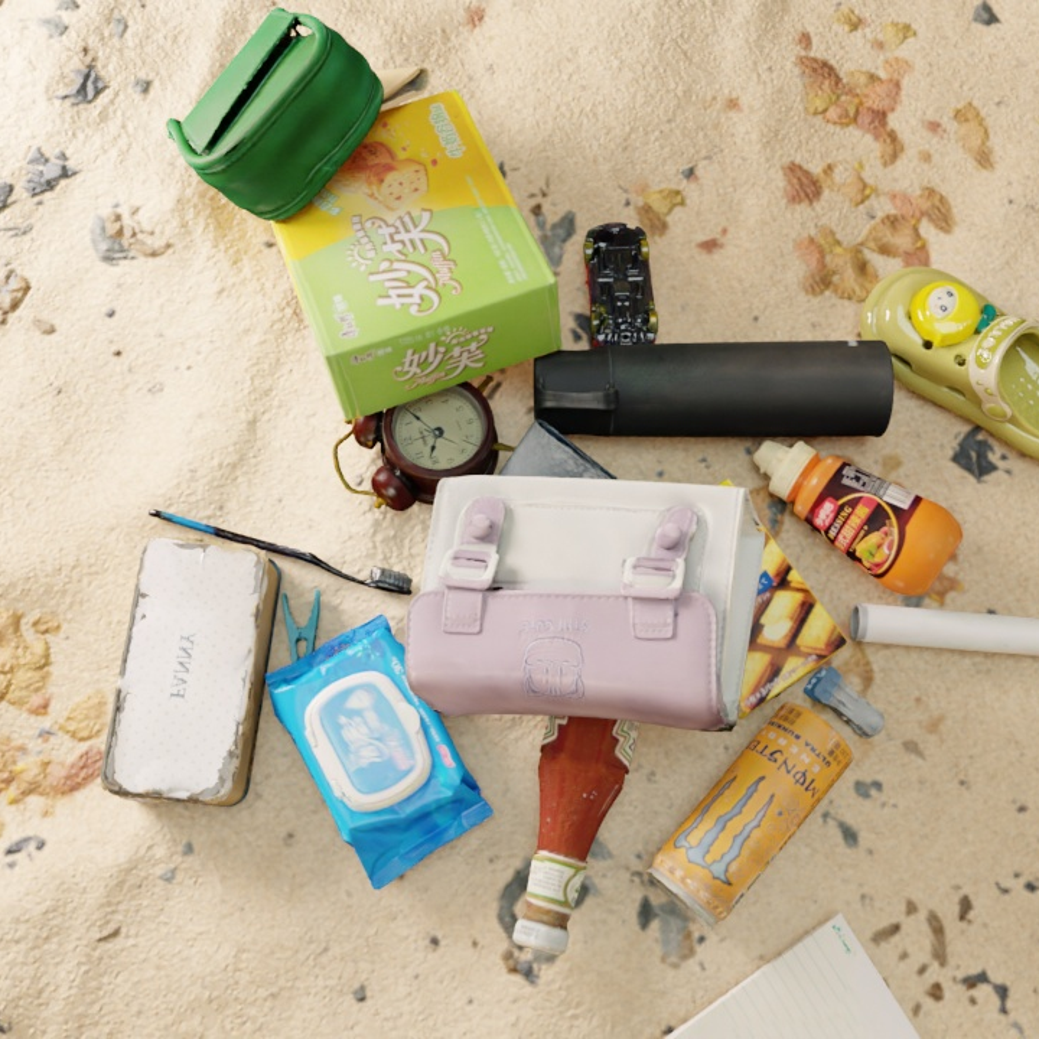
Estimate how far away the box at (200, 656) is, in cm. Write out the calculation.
Edge pixels: (213, 545), (171, 801)
Physical span across the line of sight ≈ 16.8 cm
Span in pixels = √((213 − 171)² + (801 − 545)²) = 259 px
Focal length ≈ 1320 px
Distance from the camera = focal length × physical span / span in pixels = 1320 × 16.8 / 259 = 85.6 cm
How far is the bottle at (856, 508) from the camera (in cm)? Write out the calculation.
Edge pixels: (762, 442), (943, 568)
Physical span across the line of sight ≈ 15.1 cm
Span in pixels = √((943 − 762)² + (568 − 442)²) = 221 px
Distance from the camera = focal length × physical span / span in pixels = 1320 × 15.1 / 221 = 90.2 cm
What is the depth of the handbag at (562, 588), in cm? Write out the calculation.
Edge pixels: (410, 603), (755, 603)
Physical span across the line of sight ≈ 21.0 cm
Span in pixels = 755 − 410 = 345 px
Distance from the camera = focal length × physical span / span in pixels = 1320 × 21.0 / 345 = 80.3 cm
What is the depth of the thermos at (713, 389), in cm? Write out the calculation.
Edge pixels: (534, 389), (894, 389)
Physical span across the line of sight ≈ 24.7 cm
Span in pixels = 894 − 534 = 360 px
Distance from the camera = focal length × physical span / span in pixels = 1320 × 24.7 / 360 = 90.6 cm
